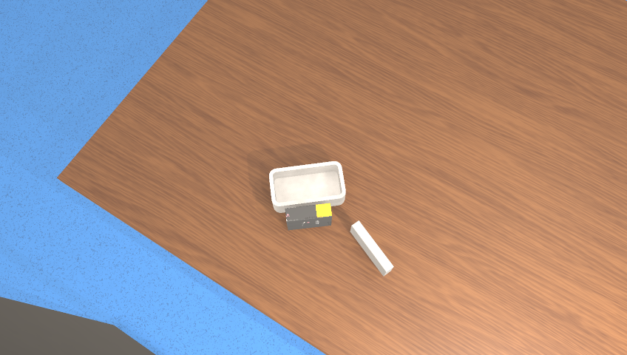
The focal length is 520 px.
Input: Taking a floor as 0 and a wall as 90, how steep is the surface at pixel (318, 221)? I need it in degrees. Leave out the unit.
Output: 89
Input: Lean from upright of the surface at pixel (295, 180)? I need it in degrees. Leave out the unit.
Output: 89
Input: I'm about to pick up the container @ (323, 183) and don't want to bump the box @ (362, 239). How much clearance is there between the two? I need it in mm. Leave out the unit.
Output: 55
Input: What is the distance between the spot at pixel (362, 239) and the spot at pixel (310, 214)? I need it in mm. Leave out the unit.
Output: 107
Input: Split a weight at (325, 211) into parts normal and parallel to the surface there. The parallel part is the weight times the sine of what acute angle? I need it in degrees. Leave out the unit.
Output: 0
